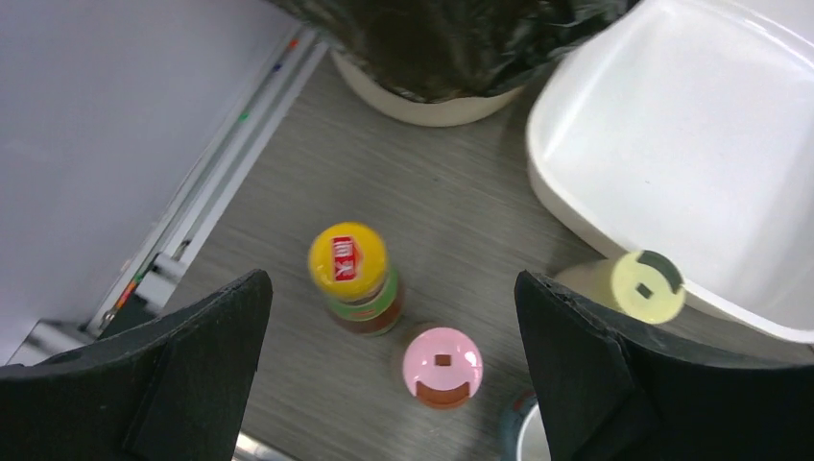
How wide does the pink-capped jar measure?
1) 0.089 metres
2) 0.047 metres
2) 0.047 metres
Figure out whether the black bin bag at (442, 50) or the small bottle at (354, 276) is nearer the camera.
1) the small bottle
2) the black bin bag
1) the small bottle
